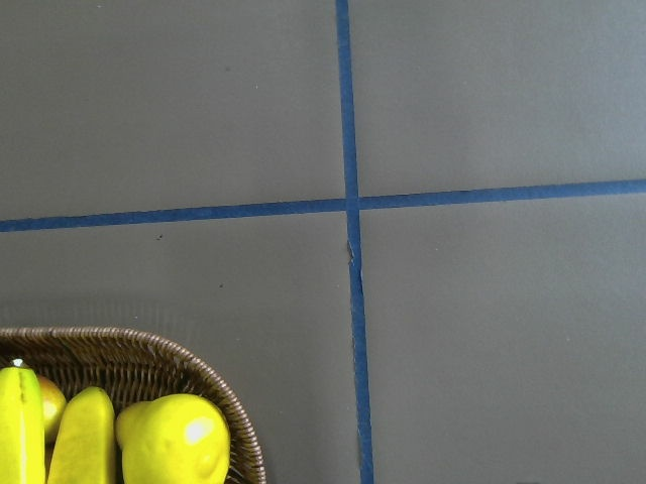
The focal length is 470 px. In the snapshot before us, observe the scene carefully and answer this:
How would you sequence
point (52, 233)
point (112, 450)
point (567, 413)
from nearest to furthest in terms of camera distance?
point (112, 450) → point (567, 413) → point (52, 233)

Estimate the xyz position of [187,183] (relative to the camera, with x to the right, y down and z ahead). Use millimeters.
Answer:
(-113, -47, 383)

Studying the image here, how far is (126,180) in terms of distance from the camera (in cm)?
38.7

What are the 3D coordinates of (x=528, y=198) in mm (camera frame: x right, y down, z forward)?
(158, -33, 362)

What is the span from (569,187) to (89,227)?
1.271 ft

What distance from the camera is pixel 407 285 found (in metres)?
0.366

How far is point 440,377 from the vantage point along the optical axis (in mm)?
361

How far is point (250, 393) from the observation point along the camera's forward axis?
0.372 meters

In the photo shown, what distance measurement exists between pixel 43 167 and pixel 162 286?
0.145 meters

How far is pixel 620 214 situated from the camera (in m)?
0.355

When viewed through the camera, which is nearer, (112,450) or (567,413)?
(112,450)

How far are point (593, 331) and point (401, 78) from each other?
245mm

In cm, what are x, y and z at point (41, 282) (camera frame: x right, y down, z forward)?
(-23.6, 3.5, 38.9)

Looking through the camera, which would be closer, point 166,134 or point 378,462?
point 378,462

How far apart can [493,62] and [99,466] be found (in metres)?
0.409

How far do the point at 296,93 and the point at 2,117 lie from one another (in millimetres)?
255

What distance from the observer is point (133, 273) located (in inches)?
15.10

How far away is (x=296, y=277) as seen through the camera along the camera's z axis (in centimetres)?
37.3

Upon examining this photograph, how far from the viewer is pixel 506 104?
0.366 metres

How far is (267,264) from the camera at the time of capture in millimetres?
375

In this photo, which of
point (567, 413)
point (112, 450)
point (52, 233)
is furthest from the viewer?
point (52, 233)

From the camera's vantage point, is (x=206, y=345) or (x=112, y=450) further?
(x=206, y=345)

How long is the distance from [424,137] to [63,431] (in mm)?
340
